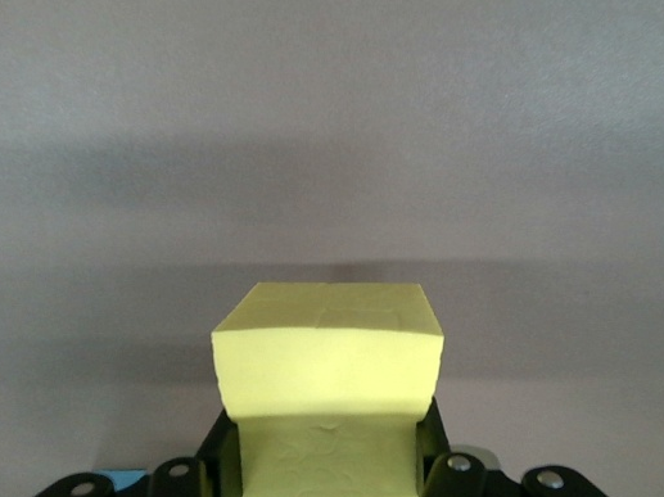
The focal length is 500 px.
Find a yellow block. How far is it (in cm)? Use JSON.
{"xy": [328, 365], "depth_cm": 13.0}
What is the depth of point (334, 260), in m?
0.24
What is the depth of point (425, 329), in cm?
13.2
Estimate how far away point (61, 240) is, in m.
0.24
